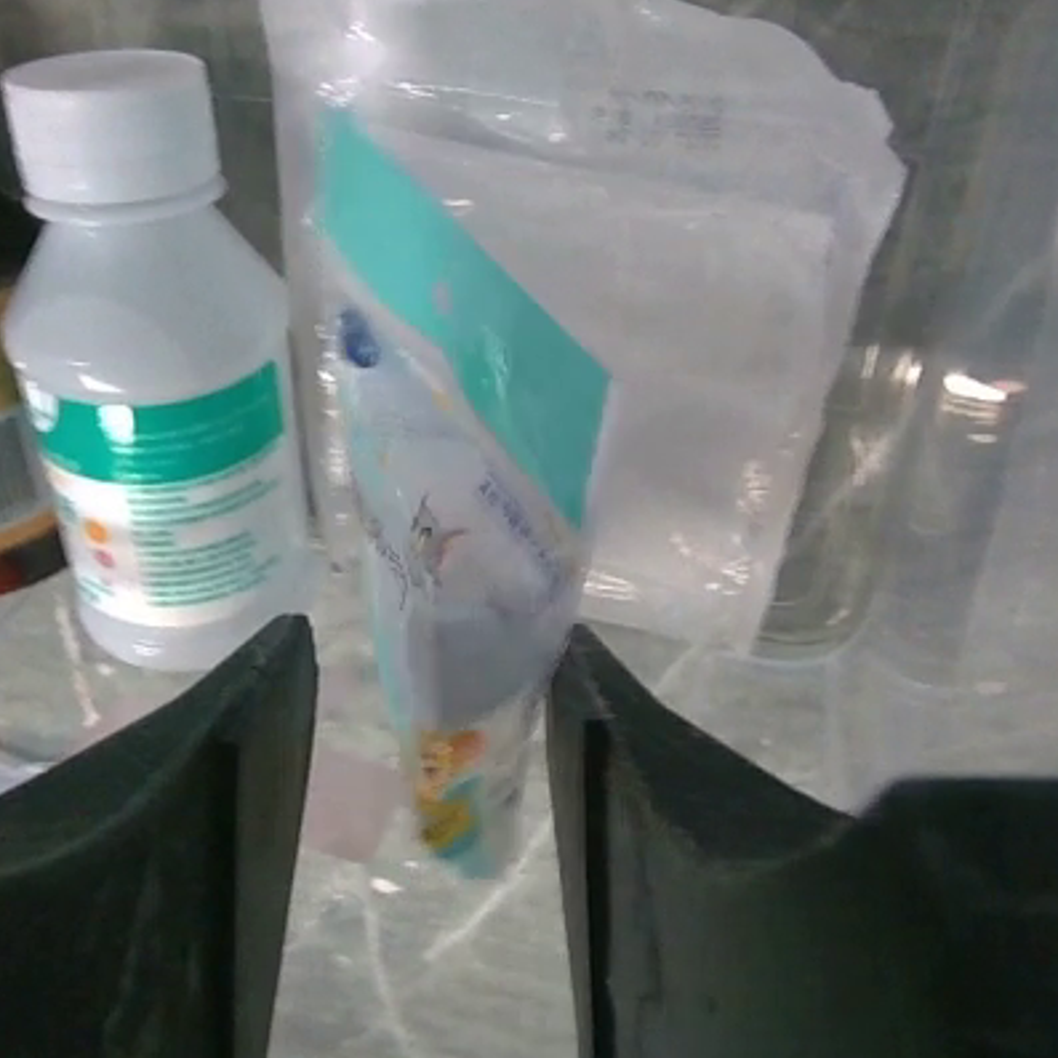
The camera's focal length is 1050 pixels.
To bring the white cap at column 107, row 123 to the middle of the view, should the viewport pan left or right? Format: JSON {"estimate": "left"}
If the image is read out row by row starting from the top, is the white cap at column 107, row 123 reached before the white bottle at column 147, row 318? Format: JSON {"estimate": "yes"}
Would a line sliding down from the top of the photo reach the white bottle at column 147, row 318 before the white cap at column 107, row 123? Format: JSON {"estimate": "no"}
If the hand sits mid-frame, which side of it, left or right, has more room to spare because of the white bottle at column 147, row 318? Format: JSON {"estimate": "right"}
